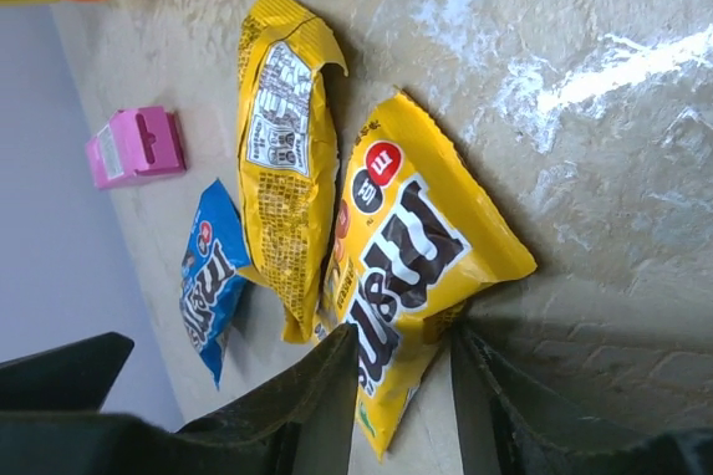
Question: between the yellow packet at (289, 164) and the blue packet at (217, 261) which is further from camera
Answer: The blue packet

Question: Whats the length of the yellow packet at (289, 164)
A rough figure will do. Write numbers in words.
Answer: One hundred twenty-six millimetres

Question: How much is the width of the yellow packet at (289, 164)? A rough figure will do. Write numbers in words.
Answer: Thirty-four millimetres

